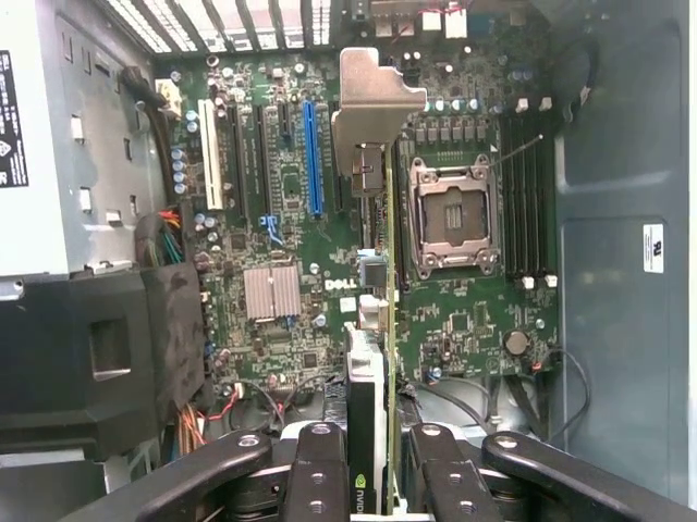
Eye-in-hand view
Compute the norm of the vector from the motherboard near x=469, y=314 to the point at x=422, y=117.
6.8 inches
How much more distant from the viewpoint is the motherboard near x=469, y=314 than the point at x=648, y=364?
4.1 inches
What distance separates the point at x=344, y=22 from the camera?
12.9 inches
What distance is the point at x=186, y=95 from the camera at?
13.6 inches
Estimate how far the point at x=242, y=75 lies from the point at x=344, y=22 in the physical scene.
3.6 inches
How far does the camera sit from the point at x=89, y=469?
9.2 inches
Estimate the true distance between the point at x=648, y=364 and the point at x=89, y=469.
13.4 inches
